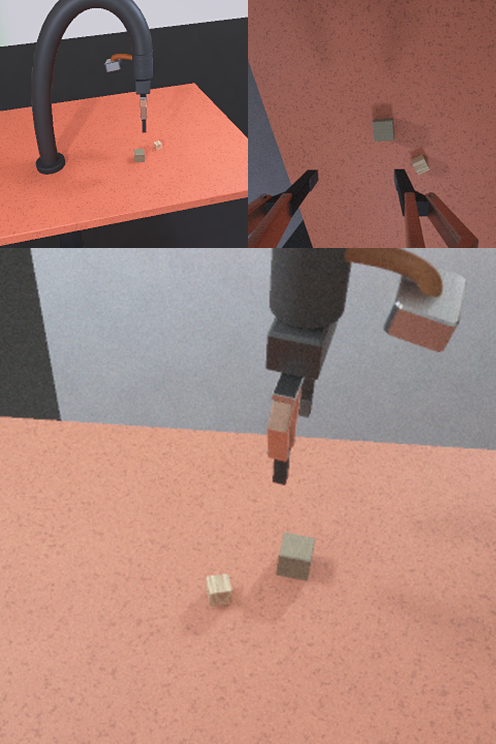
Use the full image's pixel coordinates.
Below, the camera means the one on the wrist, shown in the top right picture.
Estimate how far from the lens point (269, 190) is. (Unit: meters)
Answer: 0.675m.
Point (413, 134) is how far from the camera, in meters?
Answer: 0.293m.
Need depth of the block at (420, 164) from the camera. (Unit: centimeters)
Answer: 27.9cm.
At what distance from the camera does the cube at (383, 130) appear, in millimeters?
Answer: 268mm.
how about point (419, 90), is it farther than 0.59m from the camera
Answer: No.
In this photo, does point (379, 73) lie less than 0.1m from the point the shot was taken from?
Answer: No.
